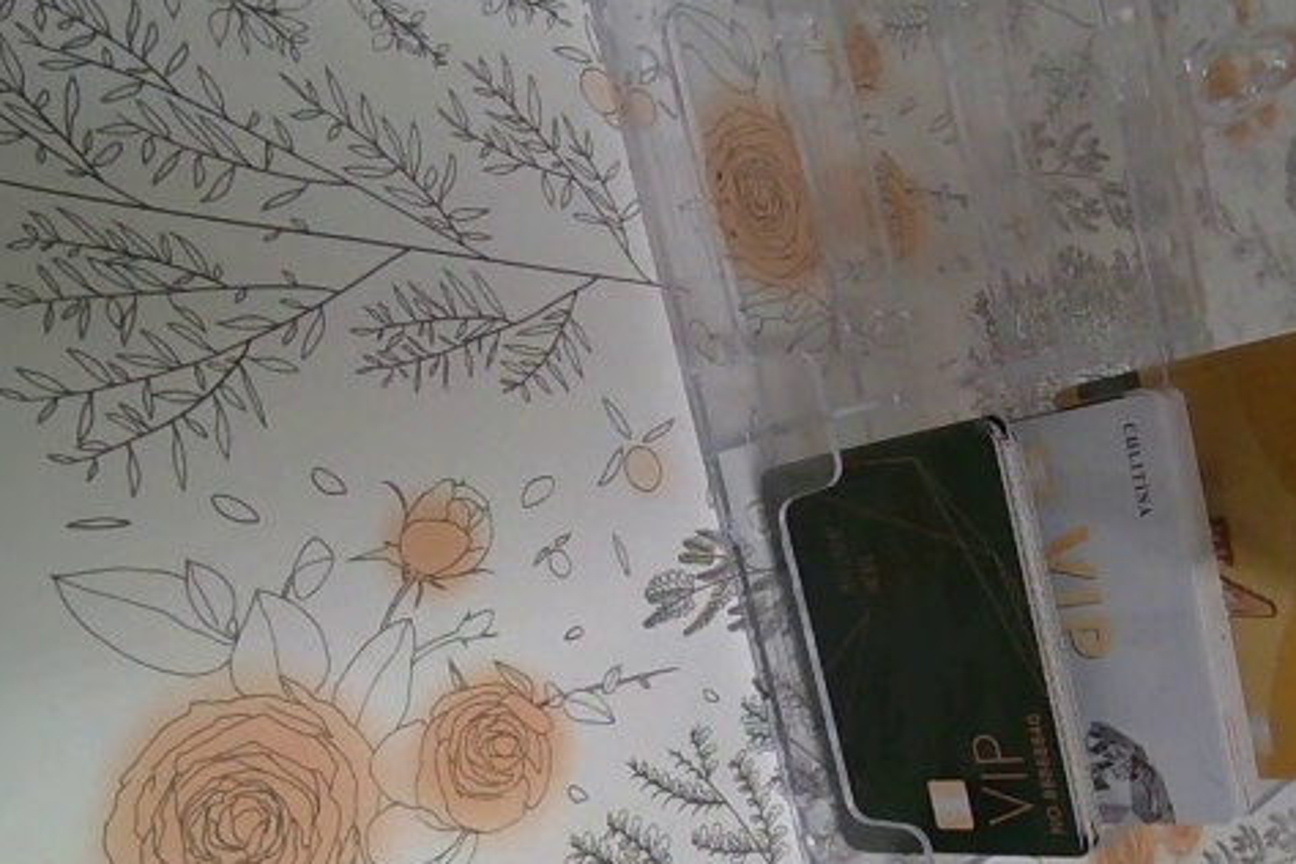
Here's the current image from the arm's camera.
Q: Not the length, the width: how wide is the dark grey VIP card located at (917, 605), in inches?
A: Probably around 1.8in.
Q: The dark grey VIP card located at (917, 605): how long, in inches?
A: Best guess, 3.4in.
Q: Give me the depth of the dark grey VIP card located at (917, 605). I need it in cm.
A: It's roughly 21.6cm from the lens.
